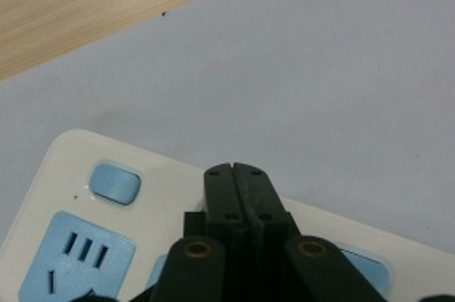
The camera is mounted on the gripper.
Q1. With scissors working up from the picture's bottom, which of the blue button at (114,182) or the power strip do they reach first?
A1. the power strip

Q2. A scan reads the image's pixels row by row starting from the top. Which does it reach first, the blue button at (114,182) or the power strip?
A2. the blue button

Q3. Suppose the left side of the image were blacked out. Would the power strip be hidden?
A3. yes

Q4. If only the left half of the picture were kept, would the power strip be cropped out?
A4. no

